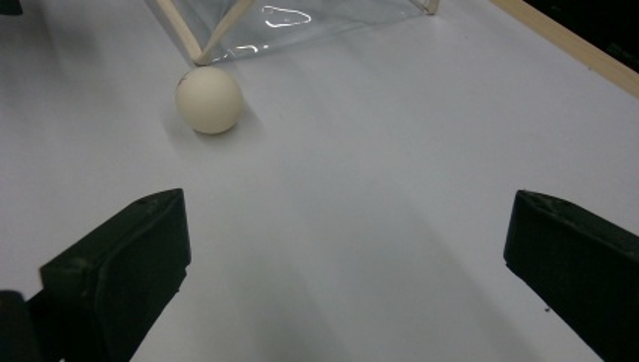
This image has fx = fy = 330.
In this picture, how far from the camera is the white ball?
18.6 centimetres.
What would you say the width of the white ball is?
3.7 centimetres.
